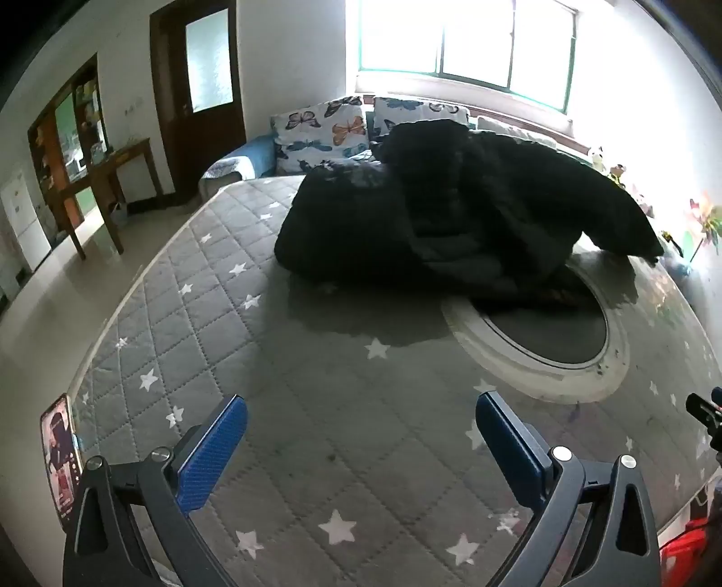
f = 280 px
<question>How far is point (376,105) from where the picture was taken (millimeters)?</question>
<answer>I'd say 1440mm.</answer>
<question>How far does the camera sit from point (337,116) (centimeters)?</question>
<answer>I'd say 148.4cm.</answer>
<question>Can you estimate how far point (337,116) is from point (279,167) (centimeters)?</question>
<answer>I'd say 51.4cm.</answer>
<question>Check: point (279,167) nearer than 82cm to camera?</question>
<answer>no</answer>
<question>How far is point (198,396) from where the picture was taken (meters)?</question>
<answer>It's roughly 0.231m from the lens.</answer>
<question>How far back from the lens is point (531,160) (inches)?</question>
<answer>It's 12.2in away.</answer>
